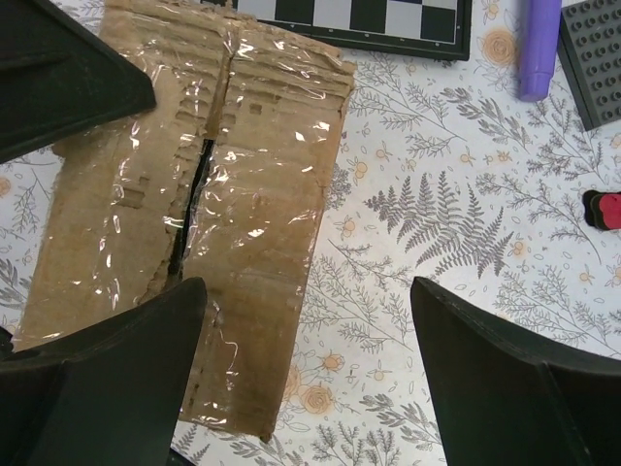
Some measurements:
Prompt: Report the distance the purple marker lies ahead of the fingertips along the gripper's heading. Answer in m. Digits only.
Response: 0.295

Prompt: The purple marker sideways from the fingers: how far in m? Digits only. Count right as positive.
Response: +0.225

